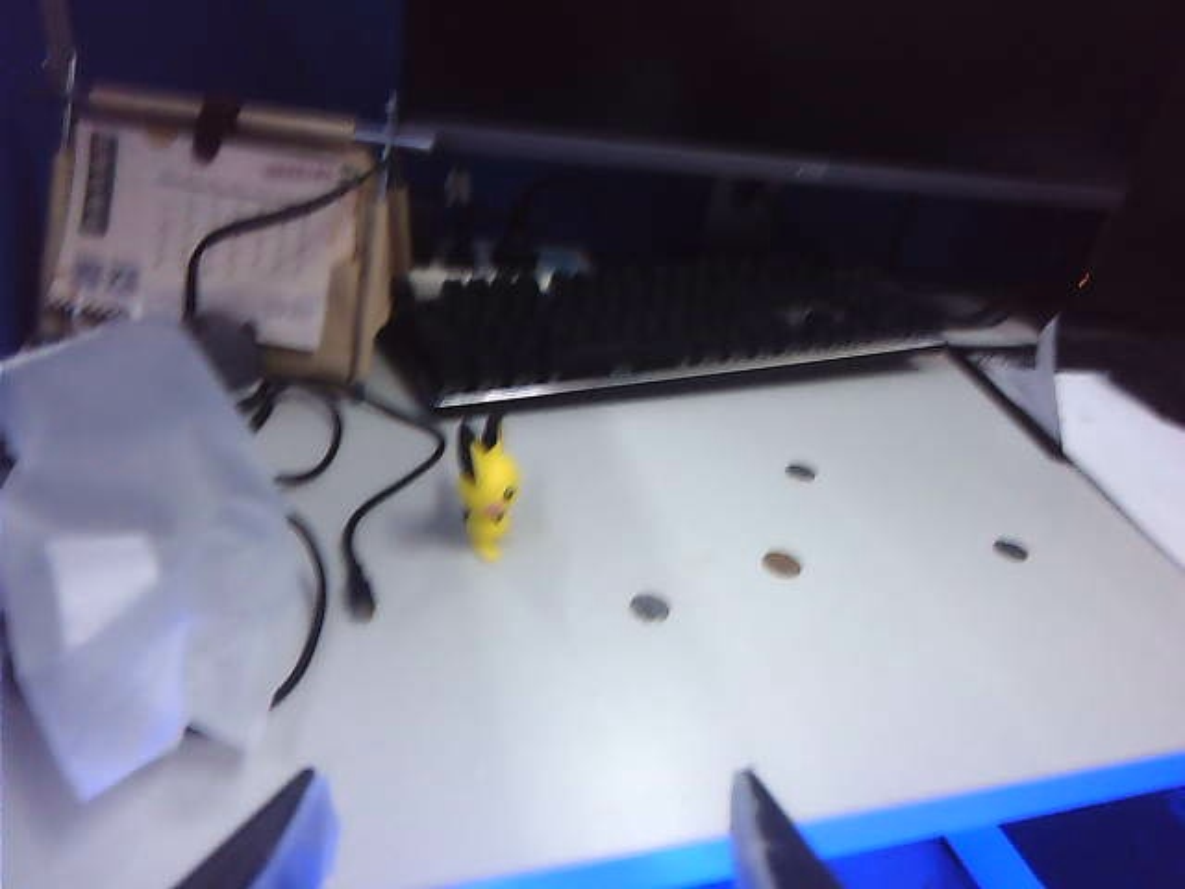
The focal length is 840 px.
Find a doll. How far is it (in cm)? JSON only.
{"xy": [486, 497], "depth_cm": 39.1}
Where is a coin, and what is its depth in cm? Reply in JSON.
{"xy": [782, 565], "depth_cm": 43.8}
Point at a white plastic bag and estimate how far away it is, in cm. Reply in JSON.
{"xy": [112, 558], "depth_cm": 33.5}
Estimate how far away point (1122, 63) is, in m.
0.65
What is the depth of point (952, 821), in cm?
31.5
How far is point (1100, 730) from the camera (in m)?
0.37
